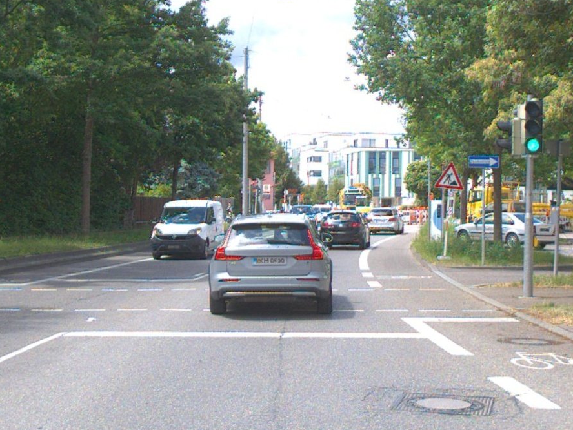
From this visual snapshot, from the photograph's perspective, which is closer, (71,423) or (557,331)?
(71,423)

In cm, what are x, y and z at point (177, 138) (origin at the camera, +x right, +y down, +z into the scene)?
(-521, -348, 4970)

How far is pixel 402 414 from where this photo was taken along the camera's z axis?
798 centimetres

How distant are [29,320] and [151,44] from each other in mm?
22607

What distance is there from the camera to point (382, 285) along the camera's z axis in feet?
70.1

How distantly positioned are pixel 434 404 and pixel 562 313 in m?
7.28

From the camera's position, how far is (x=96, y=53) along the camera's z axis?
3793 centimetres

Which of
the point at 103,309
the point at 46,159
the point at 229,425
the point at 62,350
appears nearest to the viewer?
the point at 229,425

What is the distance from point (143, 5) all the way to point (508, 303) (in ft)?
76.0

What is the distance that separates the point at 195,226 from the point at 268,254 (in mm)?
18814

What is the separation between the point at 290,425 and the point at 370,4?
24.7 m

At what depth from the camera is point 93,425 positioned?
758 cm

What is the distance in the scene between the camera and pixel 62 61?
114 ft

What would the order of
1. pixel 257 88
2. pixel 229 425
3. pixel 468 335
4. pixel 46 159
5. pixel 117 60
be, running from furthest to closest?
pixel 257 88, pixel 46 159, pixel 117 60, pixel 468 335, pixel 229 425

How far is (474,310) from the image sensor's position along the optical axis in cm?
1608

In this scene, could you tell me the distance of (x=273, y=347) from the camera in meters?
11.8

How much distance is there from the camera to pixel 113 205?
5034cm

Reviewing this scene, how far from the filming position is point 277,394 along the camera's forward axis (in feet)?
29.0

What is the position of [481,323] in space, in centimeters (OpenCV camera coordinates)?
(267, 141, 1434)

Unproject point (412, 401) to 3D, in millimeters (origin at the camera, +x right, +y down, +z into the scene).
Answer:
(1036, 1464, 8650)

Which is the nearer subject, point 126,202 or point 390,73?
point 390,73

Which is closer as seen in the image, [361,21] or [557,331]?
[557,331]

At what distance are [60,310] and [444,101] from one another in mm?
16228
